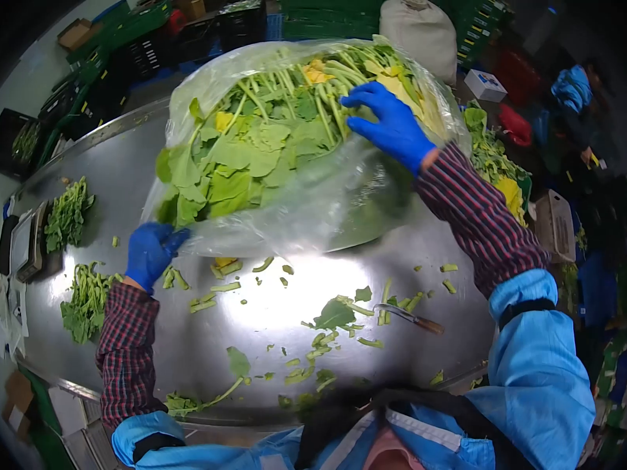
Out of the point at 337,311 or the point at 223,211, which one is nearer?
the point at 223,211

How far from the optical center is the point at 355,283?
0.587m

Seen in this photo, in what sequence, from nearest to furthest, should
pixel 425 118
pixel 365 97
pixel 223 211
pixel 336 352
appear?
pixel 365 97, pixel 223 211, pixel 425 118, pixel 336 352

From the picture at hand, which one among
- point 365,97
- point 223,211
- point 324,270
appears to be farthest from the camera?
point 324,270

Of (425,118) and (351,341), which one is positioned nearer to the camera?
(425,118)

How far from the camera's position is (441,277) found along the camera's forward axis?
1.946ft

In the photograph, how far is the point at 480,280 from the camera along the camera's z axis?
0.892 ft

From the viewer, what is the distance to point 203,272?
21.96 inches

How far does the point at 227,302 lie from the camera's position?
1.782ft

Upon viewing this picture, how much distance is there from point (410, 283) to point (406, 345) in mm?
164

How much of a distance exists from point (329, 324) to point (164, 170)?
0.474m

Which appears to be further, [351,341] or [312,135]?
[351,341]

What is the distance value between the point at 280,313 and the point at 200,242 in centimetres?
28.1

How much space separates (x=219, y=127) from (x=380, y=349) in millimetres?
603

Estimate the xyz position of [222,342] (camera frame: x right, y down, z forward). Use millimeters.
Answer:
(-219, 256, 509)

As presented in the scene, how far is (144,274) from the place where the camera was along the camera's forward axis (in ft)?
0.962

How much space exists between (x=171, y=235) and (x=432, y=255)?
627 millimetres

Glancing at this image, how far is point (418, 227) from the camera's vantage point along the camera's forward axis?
67.3cm

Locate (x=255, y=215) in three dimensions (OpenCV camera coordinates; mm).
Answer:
(-79, -27, 322)

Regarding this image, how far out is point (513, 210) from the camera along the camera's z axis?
0.734 meters

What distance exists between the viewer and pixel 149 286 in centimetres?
30.1

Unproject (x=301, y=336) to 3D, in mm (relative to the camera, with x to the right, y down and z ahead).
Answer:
(-29, 241, 538)

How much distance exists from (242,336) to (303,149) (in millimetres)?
437
